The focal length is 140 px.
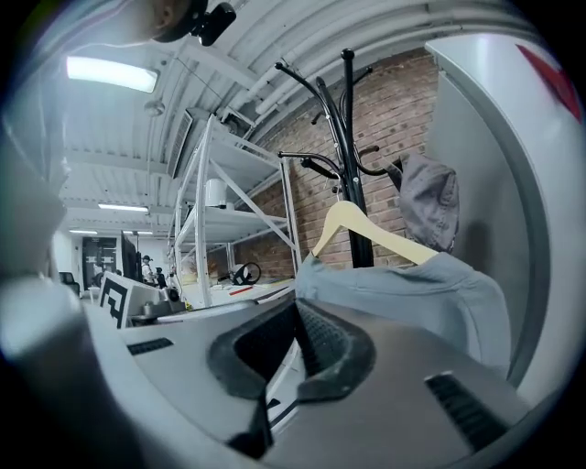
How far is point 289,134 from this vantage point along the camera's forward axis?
3.724 feet

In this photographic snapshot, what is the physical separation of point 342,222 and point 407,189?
0.134 m

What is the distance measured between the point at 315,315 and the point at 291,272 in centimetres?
103.3

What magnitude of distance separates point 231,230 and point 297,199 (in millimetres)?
569

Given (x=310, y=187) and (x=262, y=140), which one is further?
(x=262, y=140)

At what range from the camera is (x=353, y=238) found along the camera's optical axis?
31.4 cm

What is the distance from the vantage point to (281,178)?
1105 mm

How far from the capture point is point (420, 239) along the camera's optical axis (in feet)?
0.588

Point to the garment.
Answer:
(403, 294)

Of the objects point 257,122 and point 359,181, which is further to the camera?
point 257,122

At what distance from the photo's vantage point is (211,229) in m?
0.892

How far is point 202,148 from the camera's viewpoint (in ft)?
1.840

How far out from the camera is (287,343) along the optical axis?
8.9 cm

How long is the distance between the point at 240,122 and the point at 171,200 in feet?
8.848

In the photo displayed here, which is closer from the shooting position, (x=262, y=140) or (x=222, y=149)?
(x=222, y=149)

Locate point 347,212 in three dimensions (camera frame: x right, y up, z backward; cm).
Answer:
(10.4, 3.6, -25.7)

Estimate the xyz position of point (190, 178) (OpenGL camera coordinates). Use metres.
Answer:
(-0.790, 0.405, -0.887)

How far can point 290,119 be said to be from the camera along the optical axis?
3.725ft
